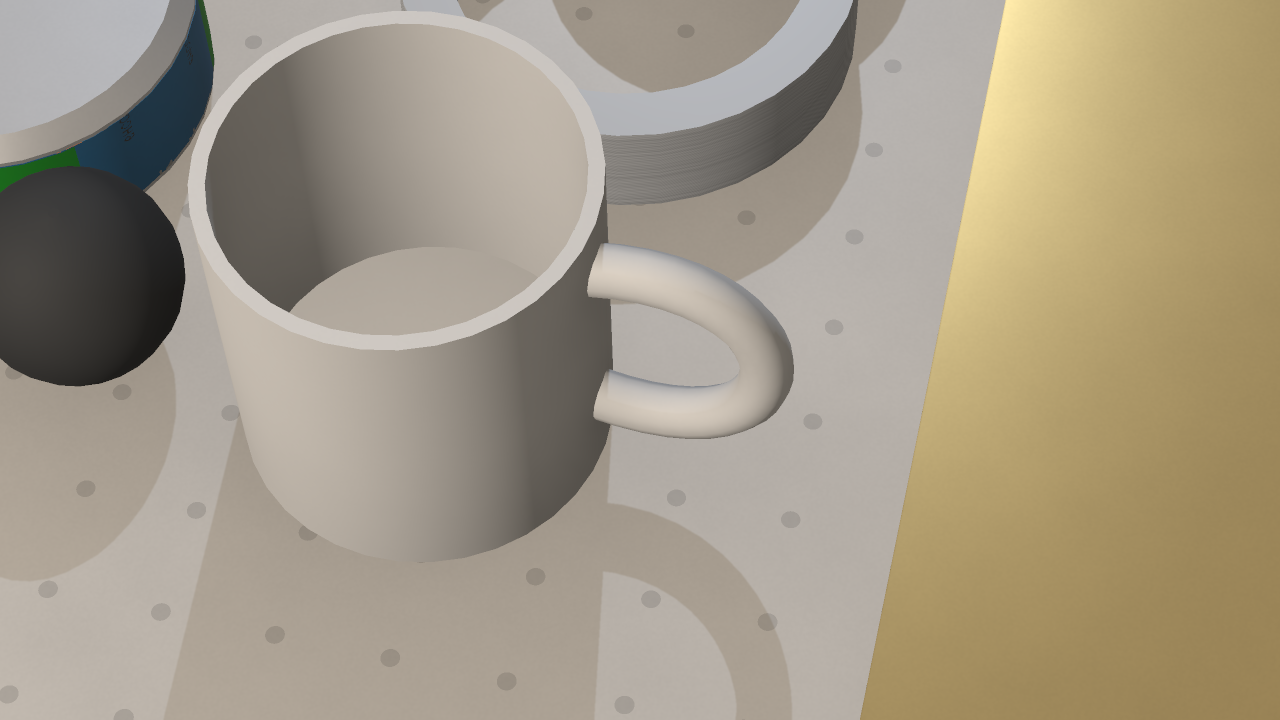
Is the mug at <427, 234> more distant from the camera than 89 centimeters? nope
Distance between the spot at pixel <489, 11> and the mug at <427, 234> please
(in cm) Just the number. 6.6
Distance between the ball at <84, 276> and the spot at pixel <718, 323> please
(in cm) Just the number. 12.3
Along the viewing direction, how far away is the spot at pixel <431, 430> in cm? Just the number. 51.0
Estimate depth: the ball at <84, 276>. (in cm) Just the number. 54.0
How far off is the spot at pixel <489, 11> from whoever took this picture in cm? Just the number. 62.2
